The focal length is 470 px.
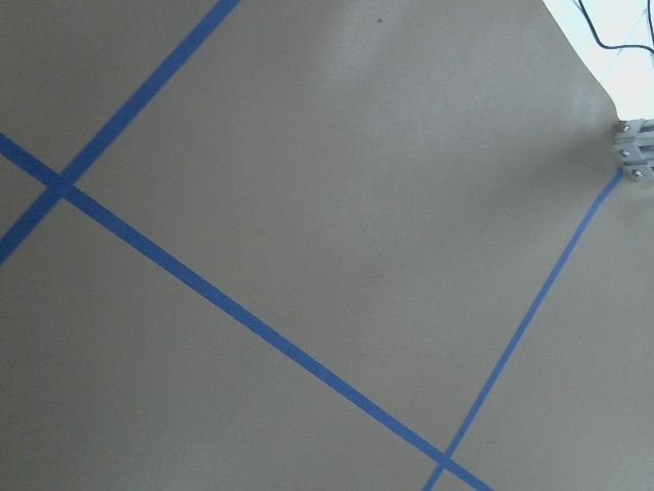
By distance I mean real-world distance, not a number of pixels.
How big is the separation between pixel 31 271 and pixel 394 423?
0.31m

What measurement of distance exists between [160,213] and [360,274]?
0.16 m

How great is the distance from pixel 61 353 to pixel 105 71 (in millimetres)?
179

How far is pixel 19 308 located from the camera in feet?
0.94

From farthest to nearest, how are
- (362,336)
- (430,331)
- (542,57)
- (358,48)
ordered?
(542,57) → (430,331) → (362,336) → (358,48)

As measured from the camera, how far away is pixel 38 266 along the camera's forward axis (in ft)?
0.95

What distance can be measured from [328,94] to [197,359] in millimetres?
218

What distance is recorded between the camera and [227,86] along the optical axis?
1.077 ft

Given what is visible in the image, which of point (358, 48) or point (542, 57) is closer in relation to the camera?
point (358, 48)

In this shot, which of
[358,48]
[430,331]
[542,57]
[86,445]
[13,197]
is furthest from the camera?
[542,57]

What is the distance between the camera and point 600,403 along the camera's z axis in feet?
1.78

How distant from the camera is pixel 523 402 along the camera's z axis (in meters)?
0.49

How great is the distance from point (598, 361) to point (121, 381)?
49.6 centimetres

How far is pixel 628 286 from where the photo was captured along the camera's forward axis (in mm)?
545

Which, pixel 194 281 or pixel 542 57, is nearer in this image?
pixel 194 281

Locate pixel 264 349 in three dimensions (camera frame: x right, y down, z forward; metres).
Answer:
(-0.048, 0.077, 0.358)

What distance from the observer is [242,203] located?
1.117ft

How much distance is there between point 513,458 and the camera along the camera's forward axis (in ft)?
1.60

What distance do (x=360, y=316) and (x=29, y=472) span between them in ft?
0.82

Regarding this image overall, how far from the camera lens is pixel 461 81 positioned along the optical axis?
0.41m

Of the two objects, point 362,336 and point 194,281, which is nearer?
point 194,281

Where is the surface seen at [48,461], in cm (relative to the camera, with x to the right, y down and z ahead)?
(-17.8, 13.7, 30.1)

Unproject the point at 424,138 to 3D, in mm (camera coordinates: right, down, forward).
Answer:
(83, -93, 404)
